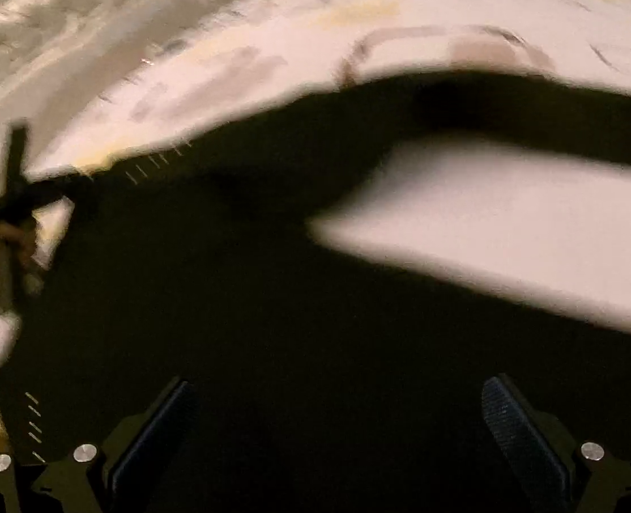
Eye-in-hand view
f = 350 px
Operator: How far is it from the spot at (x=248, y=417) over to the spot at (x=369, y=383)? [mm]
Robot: ~59 mm
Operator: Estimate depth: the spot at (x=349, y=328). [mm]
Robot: It's about 163 mm away.
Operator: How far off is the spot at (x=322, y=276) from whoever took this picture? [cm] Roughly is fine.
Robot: 19 cm or so.
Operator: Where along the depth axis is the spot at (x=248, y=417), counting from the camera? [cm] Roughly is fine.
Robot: The spot at (x=248, y=417) sits about 15 cm away.
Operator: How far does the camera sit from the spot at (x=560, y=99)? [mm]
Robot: Estimated at 208 mm.
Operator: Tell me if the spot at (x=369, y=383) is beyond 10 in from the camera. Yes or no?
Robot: no
